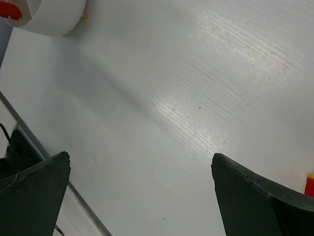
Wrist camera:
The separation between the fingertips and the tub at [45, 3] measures 34 cm.
